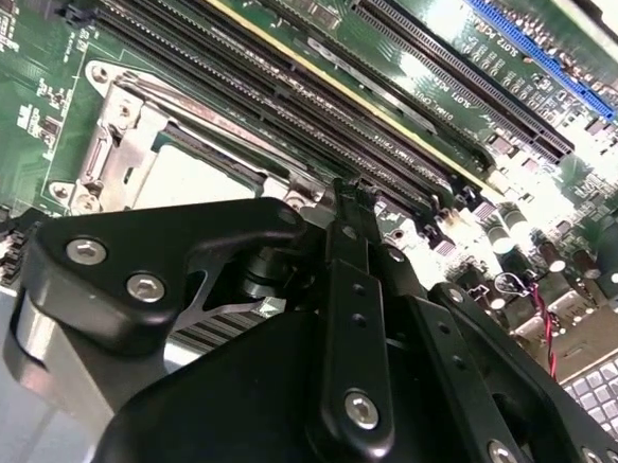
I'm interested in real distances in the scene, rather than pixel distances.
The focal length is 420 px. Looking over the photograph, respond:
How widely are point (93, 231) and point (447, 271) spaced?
14.9 centimetres

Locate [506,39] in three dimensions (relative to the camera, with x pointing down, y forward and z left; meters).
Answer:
(-0.060, 0.129, -0.062)

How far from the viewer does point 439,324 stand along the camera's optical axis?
9.4cm

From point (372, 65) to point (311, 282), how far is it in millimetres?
75

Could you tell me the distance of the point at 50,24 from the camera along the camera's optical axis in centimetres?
13.4

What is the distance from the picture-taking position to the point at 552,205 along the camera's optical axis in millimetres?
163

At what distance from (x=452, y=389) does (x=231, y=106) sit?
0.113 metres

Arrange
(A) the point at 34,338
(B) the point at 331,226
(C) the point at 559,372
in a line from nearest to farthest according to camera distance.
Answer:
(A) the point at 34,338 → (B) the point at 331,226 → (C) the point at 559,372

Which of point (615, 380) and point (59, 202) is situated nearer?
point (615, 380)

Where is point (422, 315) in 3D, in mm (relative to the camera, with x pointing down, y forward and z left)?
(19, 95, -26)

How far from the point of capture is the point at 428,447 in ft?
0.231

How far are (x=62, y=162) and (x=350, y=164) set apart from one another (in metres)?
0.112

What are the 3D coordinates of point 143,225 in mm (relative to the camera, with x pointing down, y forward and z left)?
(-1, 87, 34)

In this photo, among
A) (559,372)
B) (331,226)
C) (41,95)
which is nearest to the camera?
(331,226)

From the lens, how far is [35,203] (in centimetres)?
17.6

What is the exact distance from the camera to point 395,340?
0.098m

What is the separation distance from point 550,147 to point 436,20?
58 millimetres

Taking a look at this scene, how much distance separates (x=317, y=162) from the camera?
157 mm

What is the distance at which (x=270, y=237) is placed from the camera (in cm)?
10.5

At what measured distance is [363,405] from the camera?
0.216 ft

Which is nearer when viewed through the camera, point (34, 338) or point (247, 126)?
point (34, 338)

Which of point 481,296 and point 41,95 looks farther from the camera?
point 481,296

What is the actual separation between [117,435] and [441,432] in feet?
0.170
